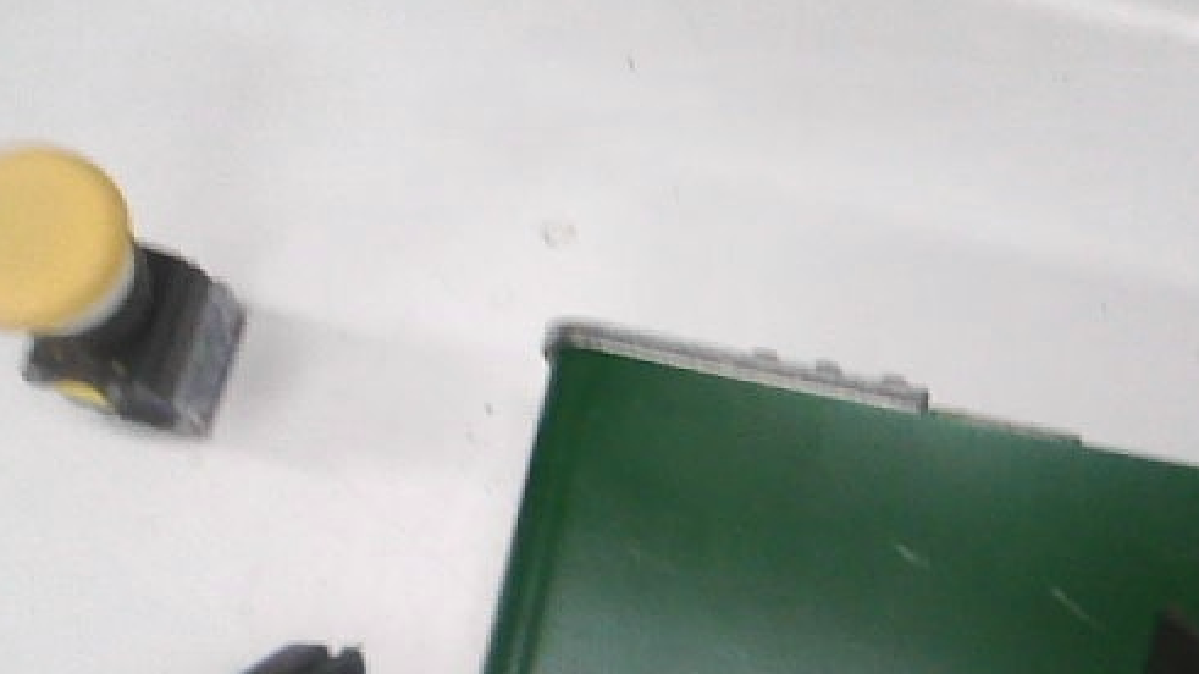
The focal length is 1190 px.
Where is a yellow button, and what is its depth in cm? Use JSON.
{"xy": [54, 230], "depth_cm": 24.6}
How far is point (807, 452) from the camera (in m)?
0.243
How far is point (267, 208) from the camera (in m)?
0.324
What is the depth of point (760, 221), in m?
0.332
